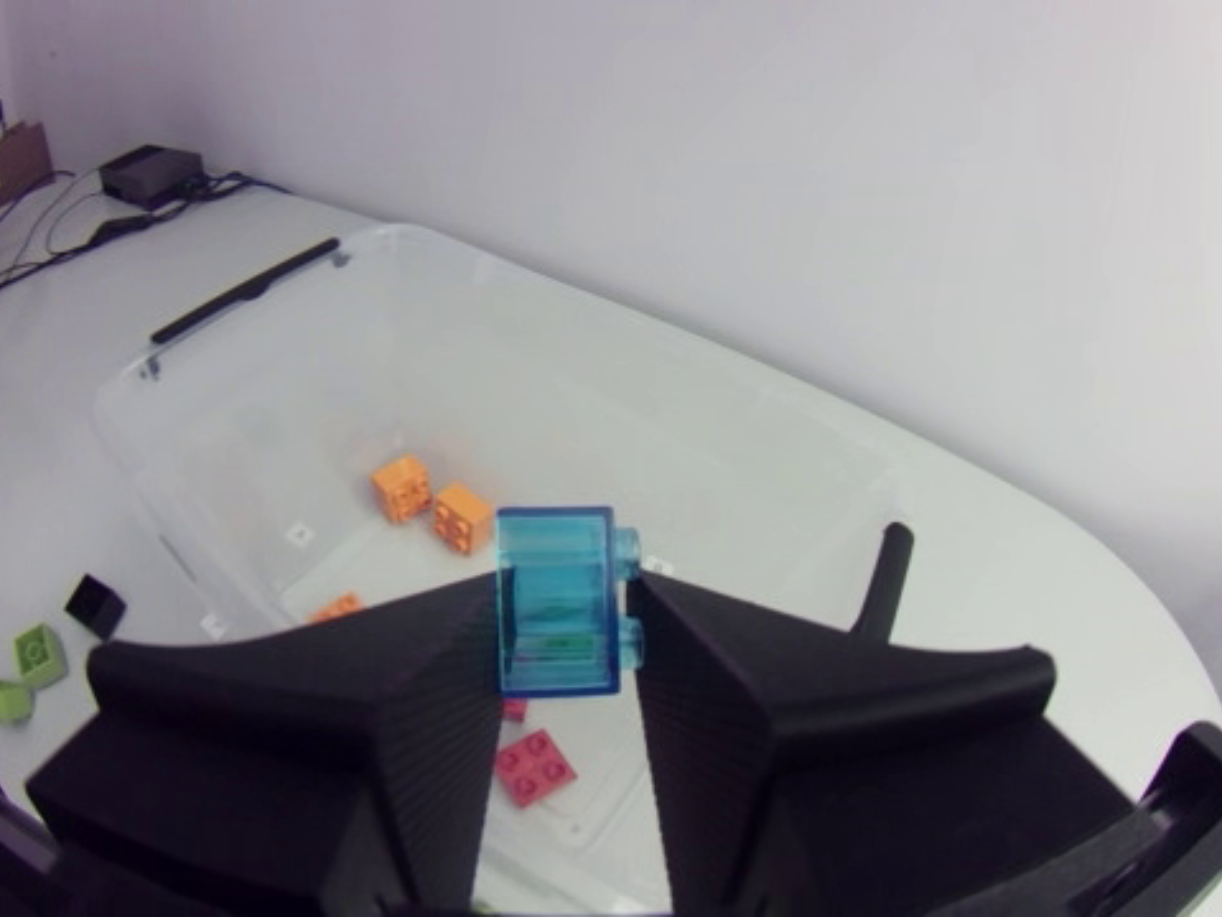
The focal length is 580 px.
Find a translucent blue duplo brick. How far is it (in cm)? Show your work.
Pixel: (558, 587)
Edge pixels: (565, 508), (571, 697)
Span in the image = √((571 - 565)² + (697 - 508)²) = 189 px
Actual span ≈ 3.3 cm
Depth = focal length · actual span / span in the image = 580 · 3.3 / 189 = 10.1 cm
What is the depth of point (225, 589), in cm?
13.9
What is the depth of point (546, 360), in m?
0.273
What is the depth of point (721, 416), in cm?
24.1
